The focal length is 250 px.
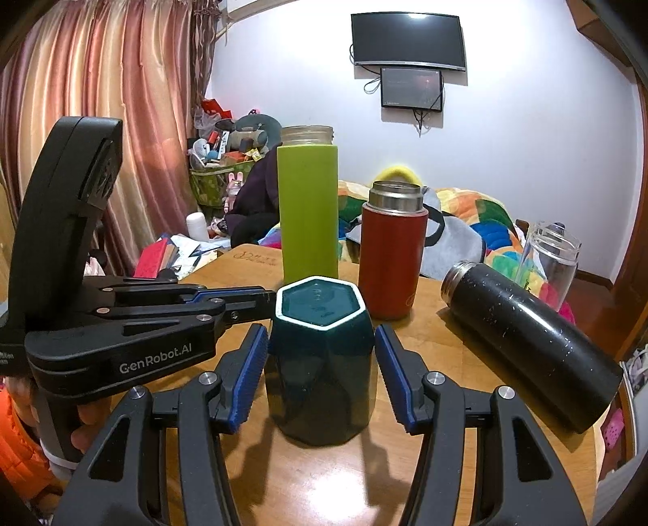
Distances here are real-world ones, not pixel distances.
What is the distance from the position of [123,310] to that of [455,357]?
0.796 feet

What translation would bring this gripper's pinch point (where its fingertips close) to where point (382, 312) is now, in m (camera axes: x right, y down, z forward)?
(0.062, 0.007, 0.111)

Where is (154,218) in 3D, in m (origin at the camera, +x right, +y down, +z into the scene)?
(-1.197, -0.370, 1.532)

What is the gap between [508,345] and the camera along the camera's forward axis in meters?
0.155

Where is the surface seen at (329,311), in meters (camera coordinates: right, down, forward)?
(0.005, 0.020, 0.113)

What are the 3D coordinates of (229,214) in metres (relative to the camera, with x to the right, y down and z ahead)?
(-0.414, -0.254, 1.102)

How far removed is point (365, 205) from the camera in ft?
0.720

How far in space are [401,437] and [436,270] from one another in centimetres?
35.5

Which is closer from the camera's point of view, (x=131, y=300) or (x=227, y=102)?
(x=131, y=300)

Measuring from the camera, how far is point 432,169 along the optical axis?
149.3 cm

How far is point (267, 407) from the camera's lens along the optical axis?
157mm

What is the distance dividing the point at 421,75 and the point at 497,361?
5.551 ft

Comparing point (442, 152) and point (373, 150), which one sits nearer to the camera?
point (442, 152)

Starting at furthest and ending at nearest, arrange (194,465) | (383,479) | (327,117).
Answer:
1. (327,117)
2. (383,479)
3. (194,465)

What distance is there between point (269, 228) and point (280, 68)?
1.627 m

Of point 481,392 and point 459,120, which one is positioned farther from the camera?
point 459,120

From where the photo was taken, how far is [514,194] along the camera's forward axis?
1279 mm

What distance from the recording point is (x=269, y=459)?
0.121 meters

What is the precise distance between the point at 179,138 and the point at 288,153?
1999 millimetres

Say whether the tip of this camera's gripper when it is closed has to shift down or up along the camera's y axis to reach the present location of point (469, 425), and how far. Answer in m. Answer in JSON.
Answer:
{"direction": "down", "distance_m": 0.017}

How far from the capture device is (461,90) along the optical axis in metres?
1.108

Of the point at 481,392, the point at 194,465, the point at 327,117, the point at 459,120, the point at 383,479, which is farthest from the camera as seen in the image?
the point at 327,117

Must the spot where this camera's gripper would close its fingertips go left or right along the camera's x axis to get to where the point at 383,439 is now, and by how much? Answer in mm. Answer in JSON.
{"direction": "right", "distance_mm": 41}

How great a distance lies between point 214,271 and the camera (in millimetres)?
348

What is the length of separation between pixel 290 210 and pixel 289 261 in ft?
0.194

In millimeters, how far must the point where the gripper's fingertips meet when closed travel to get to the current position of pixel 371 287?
121

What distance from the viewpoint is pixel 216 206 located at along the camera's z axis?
5.966ft
